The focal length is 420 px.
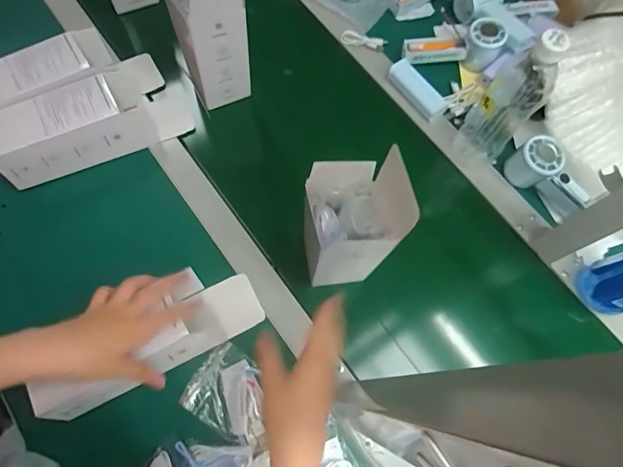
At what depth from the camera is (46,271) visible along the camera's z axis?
1.883 feet

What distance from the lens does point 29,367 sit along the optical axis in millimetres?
356

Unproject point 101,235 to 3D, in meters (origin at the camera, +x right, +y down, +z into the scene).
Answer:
(-0.295, 0.002, 0.596)

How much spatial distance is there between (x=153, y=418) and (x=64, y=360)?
0.157 metres

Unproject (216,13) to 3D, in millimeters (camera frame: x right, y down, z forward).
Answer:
(-111, -257, 495)

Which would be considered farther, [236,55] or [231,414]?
[236,55]

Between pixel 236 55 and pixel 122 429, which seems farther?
pixel 236 55

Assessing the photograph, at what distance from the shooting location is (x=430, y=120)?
0.643 m

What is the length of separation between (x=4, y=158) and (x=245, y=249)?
32.3 cm

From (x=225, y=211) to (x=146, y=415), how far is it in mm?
292

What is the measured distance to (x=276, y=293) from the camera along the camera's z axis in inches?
25.03

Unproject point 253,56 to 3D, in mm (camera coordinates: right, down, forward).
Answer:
(-103, -314, 752)

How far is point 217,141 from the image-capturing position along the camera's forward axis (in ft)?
2.789

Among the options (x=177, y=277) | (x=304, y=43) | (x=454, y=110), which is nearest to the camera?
(x=177, y=277)

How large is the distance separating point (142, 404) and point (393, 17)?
694mm

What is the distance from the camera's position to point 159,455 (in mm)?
468

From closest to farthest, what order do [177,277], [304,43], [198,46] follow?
[177,277]
[198,46]
[304,43]

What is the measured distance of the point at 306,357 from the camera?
13.78 inches

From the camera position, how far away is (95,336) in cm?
38.9

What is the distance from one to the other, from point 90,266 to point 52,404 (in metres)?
0.218

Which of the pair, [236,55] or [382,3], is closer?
[236,55]

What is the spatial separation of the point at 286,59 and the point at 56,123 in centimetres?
39.6

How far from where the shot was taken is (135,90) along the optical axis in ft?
2.046
